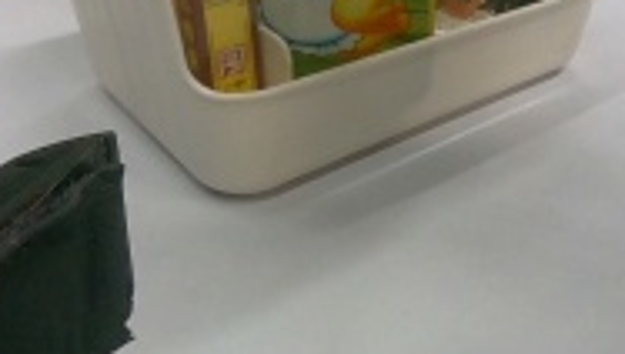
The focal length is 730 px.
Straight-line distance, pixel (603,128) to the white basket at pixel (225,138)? Approximately 177 millimetres
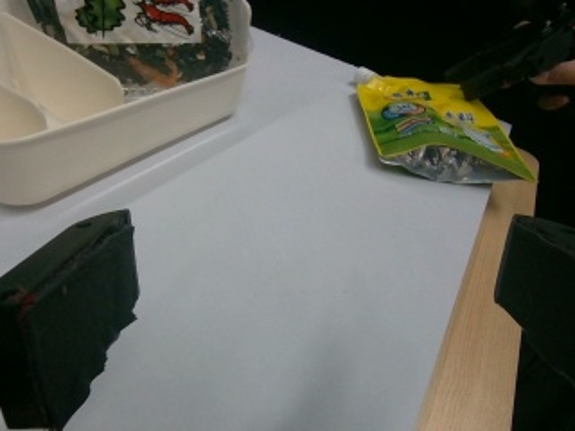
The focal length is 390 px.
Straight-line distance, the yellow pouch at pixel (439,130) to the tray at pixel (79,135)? Approximately 275 millimetres
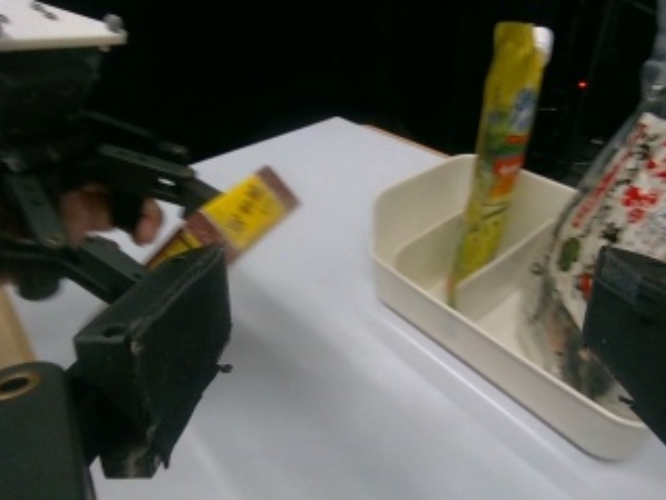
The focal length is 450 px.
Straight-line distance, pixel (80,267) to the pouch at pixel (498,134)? Approximately 241 millimetres
